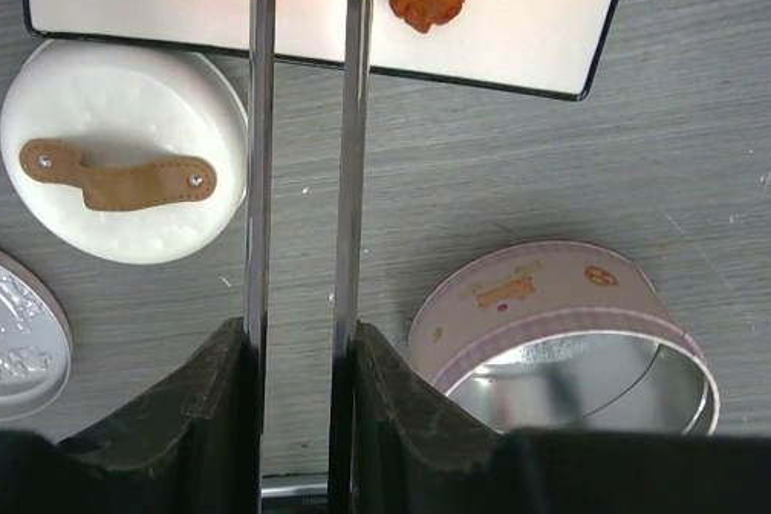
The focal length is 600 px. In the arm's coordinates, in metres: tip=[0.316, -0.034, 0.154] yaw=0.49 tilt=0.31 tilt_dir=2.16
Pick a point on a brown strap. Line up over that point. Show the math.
Brown strap: at (181, 179)
Spot straight below the gripper: (307, 131)
Gap right in the image ≈ -0.052 m
Gap up in the image ≈ -0.012 m
Image right, in the arm's axes = (cos(yaw), sin(yaw)) = (cos(0.49), sin(0.49)) = (0.882, 0.471)
Image up, in the arm's axes = (-sin(yaw), cos(yaw)) = (-0.471, 0.882)
Move = gap right · image right + gap up · image up = -0.052 · (0.882, 0.471) + (-0.012) · (-0.471, 0.882) = (-0.040, -0.035) m
Target = tip + move = (0.316, -0.034) + (-0.040, -0.035) = (0.276, -0.069) m
Distance to move = √((-0.040)² + (-0.035)²) = 0.053 m
Lined up already (within 0.02 m)? 0.053 ≥ 0.02, so no
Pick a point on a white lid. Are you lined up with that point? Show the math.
White lid: at (133, 106)
Spot straight below the gripper: (307, 131)
Gap right in the image ≈ -0.068 m
Gap up in the image ≈ 0.018 m
Image right, in the arm's axes = (cos(yaw), sin(yaw)) = (cos(0.49), sin(0.49)) = (0.882, 0.471)
Image up, in the arm's axes = (-sin(yaw), cos(yaw)) = (-0.471, 0.882)
Move = gap right · image right + gap up · image up = -0.068 · (0.882, 0.471) + 0.018 · (-0.471, 0.882) = (-0.068, -0.016) m
Target = tip + move = (0.316, -0.034) + (-0.068, -0.016) = (0.248, -0.050) m
Distance to move = √((-0.068)² + (-0.016)²) = 0.070 m
Lined up (within 0.02 m)? 0.070 ≥ 0.02, so no
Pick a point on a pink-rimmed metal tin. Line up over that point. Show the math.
Pink-rimmed metal tin: at (548, 335)
Spot straight below the gripper: (307, 131)
Gap right in the image ≈ 0.102 m
Gap up in the image ≈ -0.061 m
Image right, in the arm's axes = (cos(yaw), sin(yaw)) = (cos(0.49), sin(0.49)) = (0.882, 0.471)
Image up, in the arm's axes = (-sin(yaw), cos(yaw)) = (-0.471, 0.882)
Move = gap right · image right + gap up · image up = 0.102 · (0.882, 0.471) + (-0.061) · (-0.471, 0.882) = (0.119, -0.006) m
Target = tip + move = (0.316, -0.034) + (0.119, -0.006) = (0.435, -0.040) m
Distance to move = √(0.119² + (-0.006)²) = 0.119 m
Lined up already (within 0.02 m)? 0.119 ≥ 0.02, so no
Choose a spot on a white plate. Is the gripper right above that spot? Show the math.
White plate: at (527, 34)
Spot straight below the gripper: (307, 131)
Gap right in the image ≈ 0.081 m
Gap up in the image ≈ 0.048 m
Image right, in the arm's axes = (cos(yaw), sin(yaw)) = (cos(0.49), sin(0.49)) = (0.882, 0.471)
Image up, in the arm's axes = (-sin(yaw), cos(yaw)) = (-0.471, 0.882)
Move = gap right · image right + gap up · image up = 0.081 · (0.882, 0.471) + 0.048 · (-0.471, 0.882) = (0.049, 0.080) m
Target = tip + move = (0.316, -0.034) + (0.049, 0.080) = (0.365, 0.046) m
Distance to move = √(0.049² + 0.080²) = 0.094 m
Lined up (within 0.02 m)? 0.094 ≥ 0.02, so no
